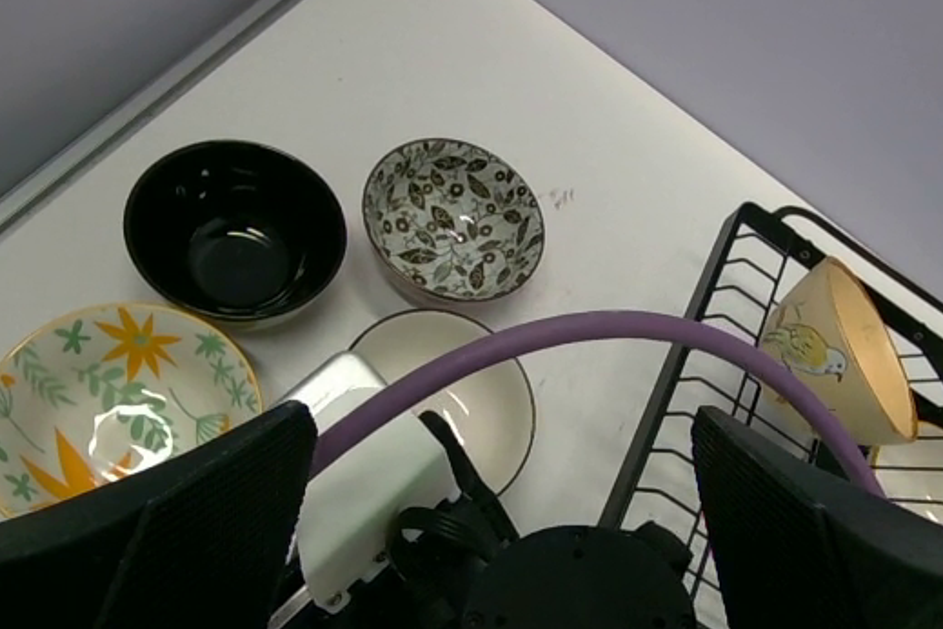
need to line the fingers up with the dish rack at (940, 357), which way, left or right? right
The black bowl at (233, 228), left or right of the fingertips, and how much? left 6.9 inches
Where's the bird motif at (798, 346) relative to the claw, left or right? right
How far to go forward till I'm level with the bird motif at (798, 346)? approx. 6.4 inches
How far left or right of the fingertips is the leaf-patterned bowl at (451, 215)? left 2.0 inches
how far in front of the tool tip is the dish rack at (940, 357), along the approach approx. 8.3 inches
